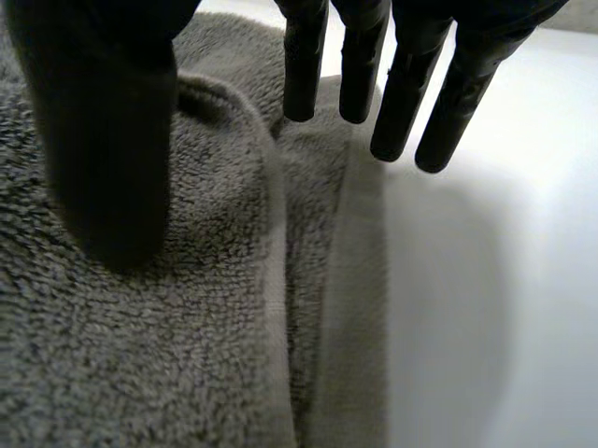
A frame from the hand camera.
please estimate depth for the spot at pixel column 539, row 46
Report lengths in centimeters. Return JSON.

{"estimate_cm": 43.6}

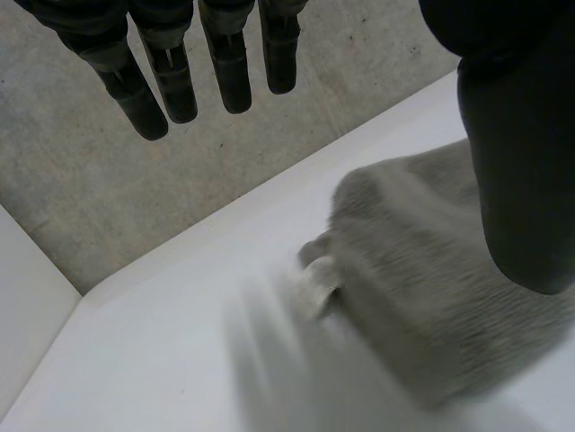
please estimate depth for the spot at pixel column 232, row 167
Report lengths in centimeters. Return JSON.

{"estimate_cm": 65.6}

